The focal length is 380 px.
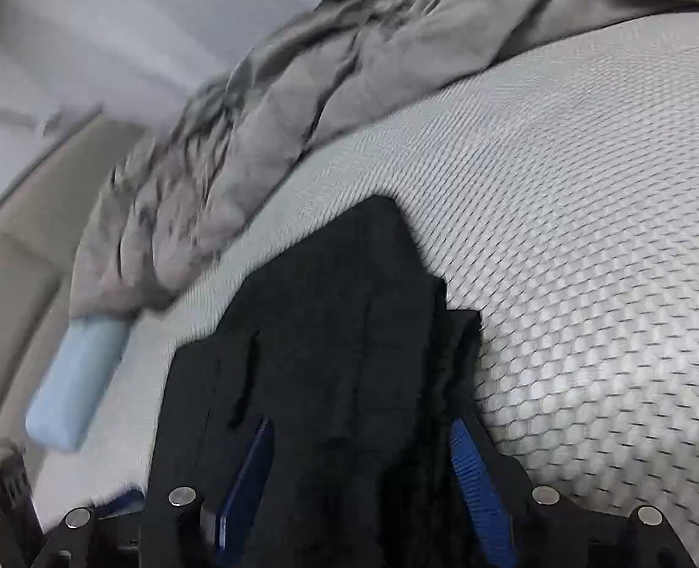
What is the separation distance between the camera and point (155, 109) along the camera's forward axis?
1.96 metres

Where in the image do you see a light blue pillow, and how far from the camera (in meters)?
(77, 380), 0.809 meters

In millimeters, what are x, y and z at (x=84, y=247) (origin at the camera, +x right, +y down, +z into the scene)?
(-814, -138, 959)

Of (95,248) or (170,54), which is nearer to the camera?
(95,248)

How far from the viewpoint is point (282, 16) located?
1.52 metres

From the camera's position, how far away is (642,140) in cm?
19.6

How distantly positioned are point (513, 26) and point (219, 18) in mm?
1815

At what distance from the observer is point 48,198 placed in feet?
4.63

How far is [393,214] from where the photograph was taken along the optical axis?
299mm

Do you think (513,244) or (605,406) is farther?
(513,244)

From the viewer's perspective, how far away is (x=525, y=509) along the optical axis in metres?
0.06

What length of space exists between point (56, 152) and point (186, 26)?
97.1 centimetres

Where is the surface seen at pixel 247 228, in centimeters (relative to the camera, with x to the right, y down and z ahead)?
(-18.4, -10.2, 66.5)

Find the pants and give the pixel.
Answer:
(343, 398)

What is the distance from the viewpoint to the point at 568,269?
18.5cm

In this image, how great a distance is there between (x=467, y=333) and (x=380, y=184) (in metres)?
0.25

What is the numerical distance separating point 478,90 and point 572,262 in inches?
12.43

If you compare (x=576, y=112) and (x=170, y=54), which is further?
(x=170, y=54)

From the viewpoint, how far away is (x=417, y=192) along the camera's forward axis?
0.34m
